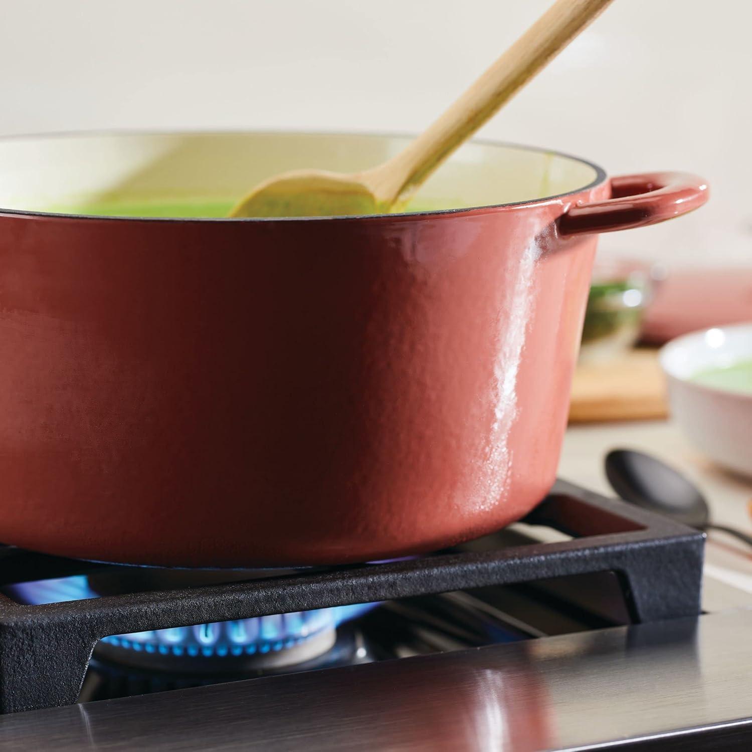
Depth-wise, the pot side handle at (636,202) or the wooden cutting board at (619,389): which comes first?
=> The pot side handle
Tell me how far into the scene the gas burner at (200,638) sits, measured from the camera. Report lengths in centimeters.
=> Approx. 59.8 centimeters
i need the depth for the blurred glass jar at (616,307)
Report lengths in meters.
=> Approx. 0.998 meters
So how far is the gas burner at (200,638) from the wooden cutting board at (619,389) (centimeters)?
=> Approx. 42.5 centimeters
